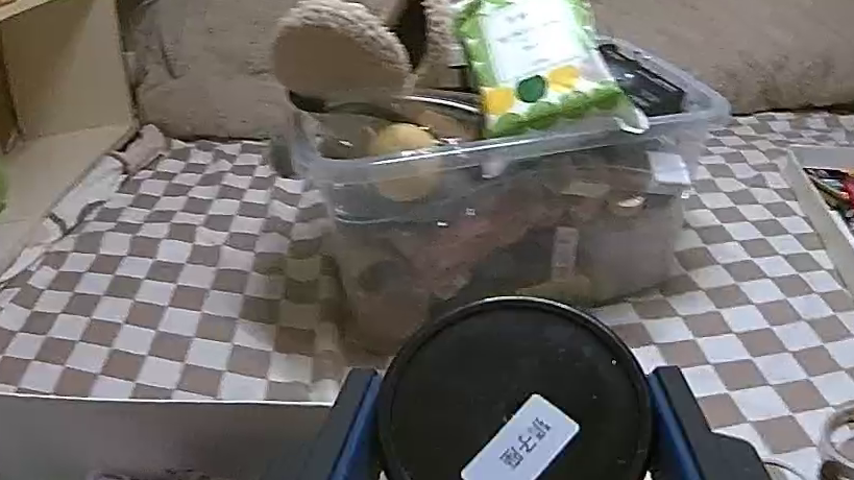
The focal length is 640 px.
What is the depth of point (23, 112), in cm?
87.4
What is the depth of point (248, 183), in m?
0.812
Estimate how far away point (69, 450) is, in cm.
30.8
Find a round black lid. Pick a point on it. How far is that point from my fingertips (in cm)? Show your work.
Where the fingertips would meet: pixel (507, 390), depth ≈ 13.1 cm
Round black lid: pixel (513, 430), depth ≈ 10.4 cm
Forward = object depth - fingertip depth = 10.4 - 13.1 = -2.7 cm
Right of the fingertips ≈ 0.1 cm
Down from the fingertips ≈ 0.0 cm
Distance = √(forward² + right² + down²) = √((-2.7)² + 0.1² + 0.0²) = 2.7 cm
